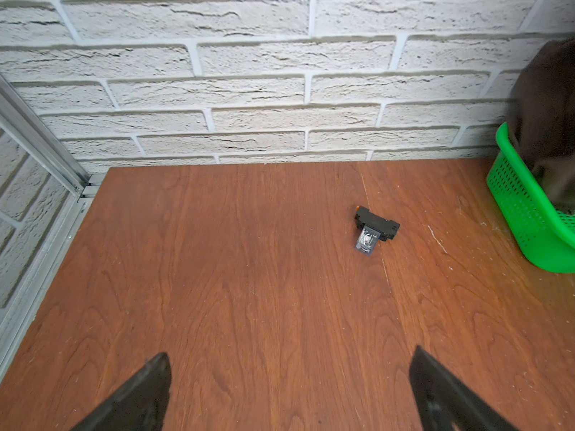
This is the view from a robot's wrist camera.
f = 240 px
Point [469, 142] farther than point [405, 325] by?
Approx. 0.16 metres

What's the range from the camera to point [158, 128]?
Approx. 0.45 metres

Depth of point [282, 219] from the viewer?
Approx. 0.43 metres

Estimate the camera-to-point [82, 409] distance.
Approx. 0.28 metres

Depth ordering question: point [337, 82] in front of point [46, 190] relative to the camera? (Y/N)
Y

